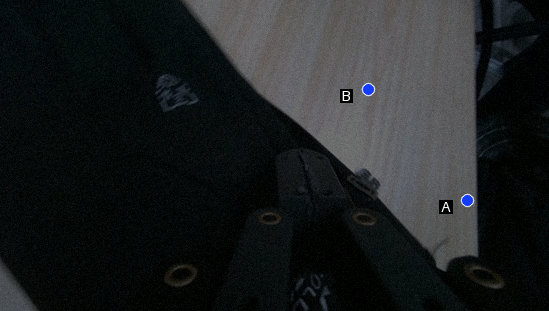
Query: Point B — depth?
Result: Approx. 0.159 m.
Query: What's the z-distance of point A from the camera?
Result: Approx. 0.151 m.
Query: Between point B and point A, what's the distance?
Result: Approx. 0.080 m.
